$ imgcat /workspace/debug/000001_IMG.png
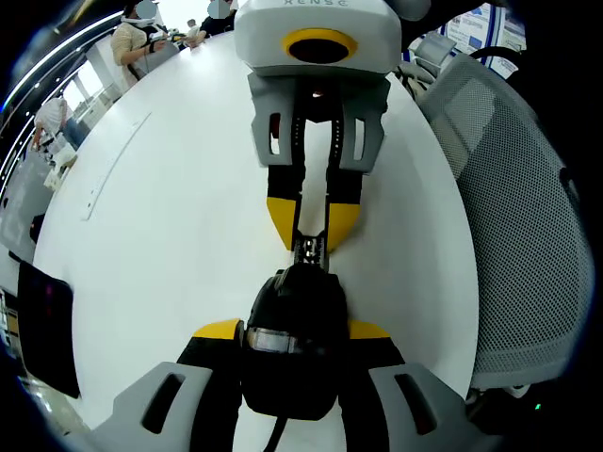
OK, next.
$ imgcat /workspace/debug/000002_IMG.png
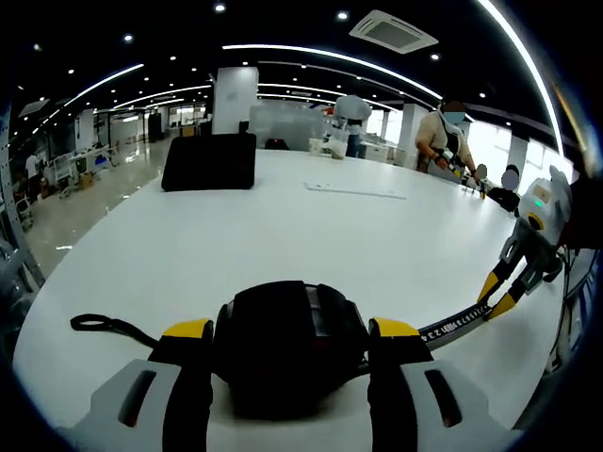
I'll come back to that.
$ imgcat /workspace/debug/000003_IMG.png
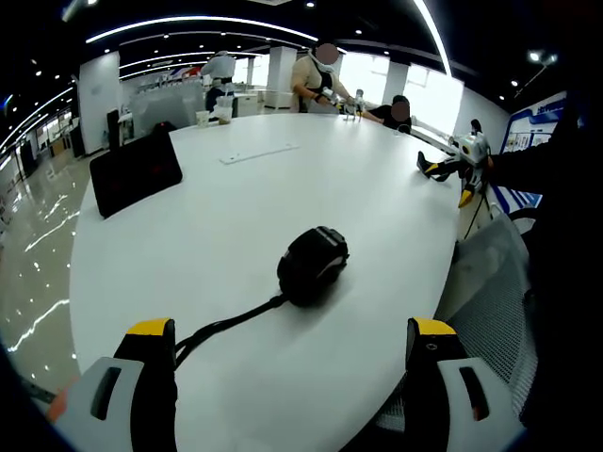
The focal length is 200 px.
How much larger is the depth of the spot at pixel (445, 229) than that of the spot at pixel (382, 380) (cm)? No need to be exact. I'd say 25 centimeters.
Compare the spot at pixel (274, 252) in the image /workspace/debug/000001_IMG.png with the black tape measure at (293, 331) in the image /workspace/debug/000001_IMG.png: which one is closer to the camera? The black tape measure at (293, 331) in the image /workspace/debug/000001_IMG.png, I think.
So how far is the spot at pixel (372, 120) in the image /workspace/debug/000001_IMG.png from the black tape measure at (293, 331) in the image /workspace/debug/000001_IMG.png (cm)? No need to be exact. Estimated: 12 centimeters.
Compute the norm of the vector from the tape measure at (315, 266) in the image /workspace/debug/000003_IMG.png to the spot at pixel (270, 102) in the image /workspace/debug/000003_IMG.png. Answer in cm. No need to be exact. About 598 centimeters apart.
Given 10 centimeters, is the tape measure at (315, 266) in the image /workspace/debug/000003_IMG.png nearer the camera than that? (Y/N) N
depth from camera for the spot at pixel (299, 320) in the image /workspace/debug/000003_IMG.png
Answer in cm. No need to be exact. I'd estimate 22 centimeters.
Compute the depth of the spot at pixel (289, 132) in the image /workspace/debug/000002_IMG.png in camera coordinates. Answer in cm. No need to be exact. Somewhere near 108 centimeters.
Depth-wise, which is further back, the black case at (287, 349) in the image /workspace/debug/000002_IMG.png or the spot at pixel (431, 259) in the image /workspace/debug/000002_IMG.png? I think the spot at pixel (431, 259) in the image /workspace/debug/000002_IMG.png.
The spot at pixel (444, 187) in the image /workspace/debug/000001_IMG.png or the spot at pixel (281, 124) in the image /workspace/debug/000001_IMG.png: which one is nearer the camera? The spot at pixel (281, 124) in the image /workspace/debug/000001_IMG.png is nearer.
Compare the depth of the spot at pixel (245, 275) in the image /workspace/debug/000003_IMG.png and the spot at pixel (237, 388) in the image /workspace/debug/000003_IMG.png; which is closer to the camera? Going with the spot at pixel (237, 388) in the image /workspace/debug/000003_IMG.png.
